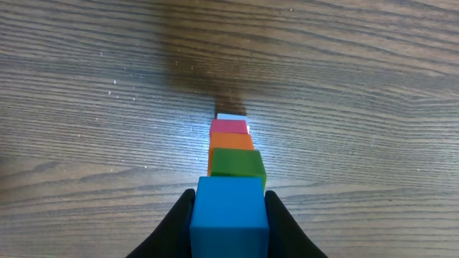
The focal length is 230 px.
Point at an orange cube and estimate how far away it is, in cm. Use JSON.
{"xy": [224, 140], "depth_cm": 14.3}
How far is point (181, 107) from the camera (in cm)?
20.1
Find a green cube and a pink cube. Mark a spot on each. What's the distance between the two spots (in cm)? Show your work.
Green cube: at (234, 162), depth ≈ 11.8 cm
Pink cube: at (233, 126), depth ≈ 16.8 cm
Offset across the image ≈ 1.9 cm
Depth offset = 16.8 − 11.8 = 5.0 cm
Distance = √(offset across the image² + depth offset²) = √(1.9² + 5.0²) = 5.3 cm
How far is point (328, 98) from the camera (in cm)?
20.0
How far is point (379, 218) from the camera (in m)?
0.244
